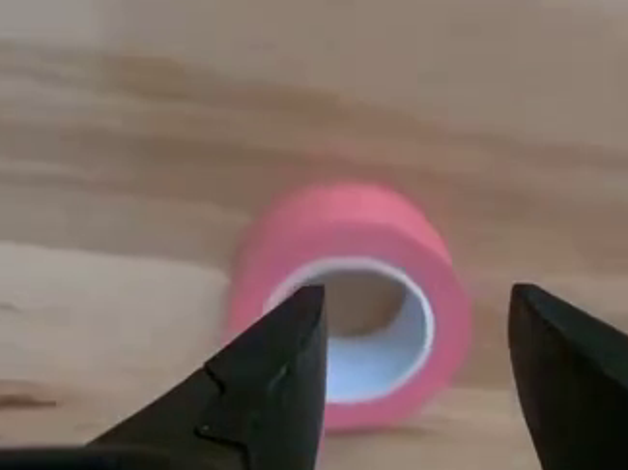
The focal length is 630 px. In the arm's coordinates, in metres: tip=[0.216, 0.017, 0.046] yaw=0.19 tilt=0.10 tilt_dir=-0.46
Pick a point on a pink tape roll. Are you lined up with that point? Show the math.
Pink tape roll: at (341, 227)
Going straight down, the gripper lands at: (387, 170)
Offset right in the picture ≈ -0.013 m
Offset up in the picture ≈ -0.007 m
Picture right, in the arm's axes = (cos(yaw), sin(yaw)) = (cos(0.19), sin(0.19)) = (0.982, 0.189)
Picture up, in the arm's axes = (-sin(yaw), cos(yaw)) = (-0.189, 0.982)
Move = offset right × picture right + offset up × picture up = -0.013 × (0.982, 0.189) + (-0.007) × (-0.189, 0.982) = (-0.011, -0.009) m
Goal = tip + move = (0.216, 0.017) + (-0.011, -0.009) = (0.205, 0.008) m
Length of the move = √((-0.011)² + (-0.009)²) = 0.014 m
Lined up (within 0.02 m)? 0.014 < 0.02, so yes
